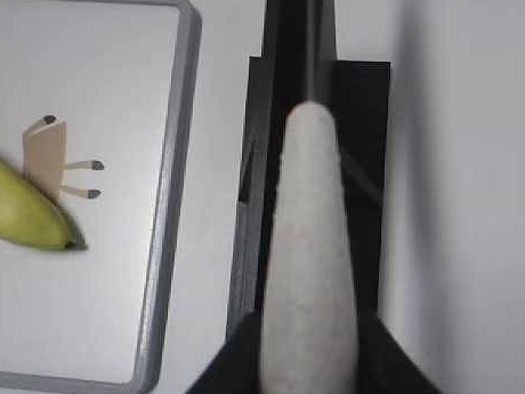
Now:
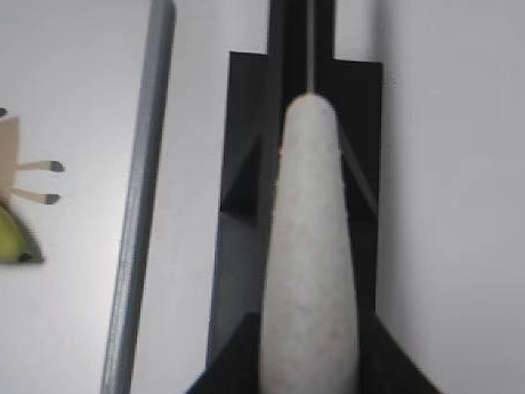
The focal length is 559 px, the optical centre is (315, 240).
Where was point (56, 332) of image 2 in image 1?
[98, 310]
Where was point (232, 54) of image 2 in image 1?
[251, 59]
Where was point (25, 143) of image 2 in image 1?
[71, 145]
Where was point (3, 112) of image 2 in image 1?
[53, 119]
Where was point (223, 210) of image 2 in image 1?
[242, 201]
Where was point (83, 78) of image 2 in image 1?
[120, 86]
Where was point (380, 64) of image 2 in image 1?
[389, 63]
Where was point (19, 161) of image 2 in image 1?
[66, 162]
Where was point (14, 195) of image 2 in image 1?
[62, 192]
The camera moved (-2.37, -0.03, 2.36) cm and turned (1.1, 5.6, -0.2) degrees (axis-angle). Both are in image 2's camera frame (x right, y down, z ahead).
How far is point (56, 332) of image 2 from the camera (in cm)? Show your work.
Match in image 1: (98, 310)
Lens distortion: small
Without the rotation = (98, 310) rotated by (-1.1, -5.6, 0.2) degrees = (31, 323)
Shift in x = 31 - 56 = -25 px
Pixels from centre = 31 - 315 = -284 px
Depth = (focal length * move right - pixels from centre * move ahead) / shift = (559 * (-2.37) - (-284) * 2.36) / (-25) = (-1324.83 - (-670.24)) / (-25) = -654.59 / (-25) = 26.2 cm
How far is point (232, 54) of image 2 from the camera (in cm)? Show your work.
Match in image 1: (251, 59)
Lens distortion: small
Without the rotation = (251, 59) rotated by (-1.1, -5.6, 0.2) degrees = (196, 68)
Shift in x = 196 - 232 = -36 px
Pixels from centre = 196 - 315 = -119 px
Depth = (focal length * move right - pixels from centre * move ahead) / shift = (559 * (-2.37) - (-119) * 2.36) / (-36) = (-1324.83 - (-280.84)) / (-36) = -1043.99 / (-36) = 29.0 cm
